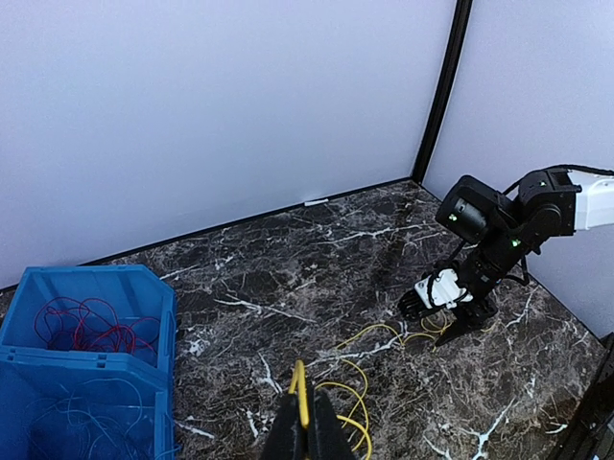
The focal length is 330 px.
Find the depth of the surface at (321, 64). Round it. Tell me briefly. 0.59 m or so.
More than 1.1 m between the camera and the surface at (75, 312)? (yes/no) No
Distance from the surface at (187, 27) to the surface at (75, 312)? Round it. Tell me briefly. Approximately 0.49 m.
